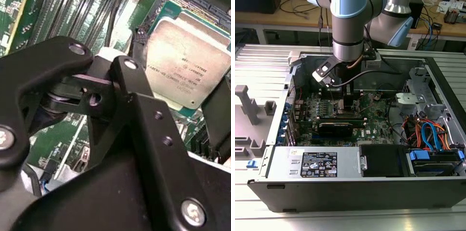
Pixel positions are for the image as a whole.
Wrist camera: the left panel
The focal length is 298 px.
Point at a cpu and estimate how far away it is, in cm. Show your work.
Pixel: (188, 55)
Edge pixels: (148, 37), (221, 80)
Span in the image = √((221 - 148)² + (80 - 37)²) = 85 px
True span ≈ 4.3 cm
Depth = focal length · true span / span in the image = 298 · 4.3 / 85 = 15.1 cm
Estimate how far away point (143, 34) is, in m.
0.142
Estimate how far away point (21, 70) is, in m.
0.084
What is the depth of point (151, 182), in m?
0.068
